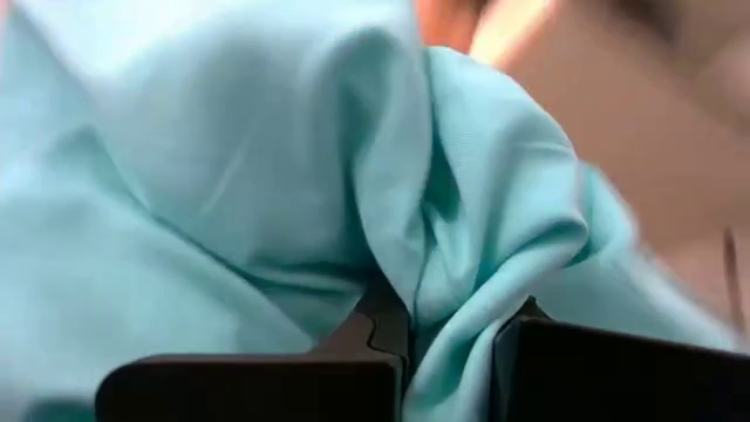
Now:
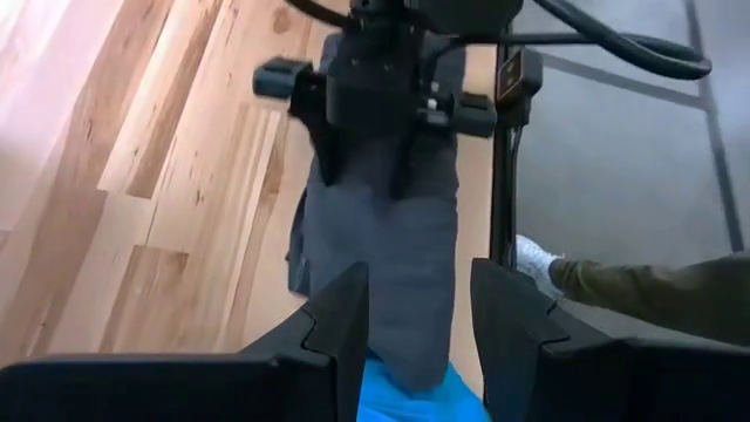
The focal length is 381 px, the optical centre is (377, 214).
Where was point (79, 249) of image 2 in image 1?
out of view
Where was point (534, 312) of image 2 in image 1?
on the gripper
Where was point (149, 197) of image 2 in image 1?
out of view
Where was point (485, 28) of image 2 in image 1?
moved
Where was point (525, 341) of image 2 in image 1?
on the gripper
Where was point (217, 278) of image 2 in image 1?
out of view
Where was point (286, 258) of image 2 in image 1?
out of view
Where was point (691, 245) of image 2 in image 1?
out of view
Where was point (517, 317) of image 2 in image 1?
on the gripper
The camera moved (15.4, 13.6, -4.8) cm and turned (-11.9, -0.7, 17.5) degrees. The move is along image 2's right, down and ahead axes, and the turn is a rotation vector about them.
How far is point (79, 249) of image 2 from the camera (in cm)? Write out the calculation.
In image 1: out of view, so can't triangulate
Depth by eye ≈ 31.1 cm
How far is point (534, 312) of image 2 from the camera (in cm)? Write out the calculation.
In image 1: it moves with the camera, so can't triangulate
Depth by eye ≈ 7.2 cm
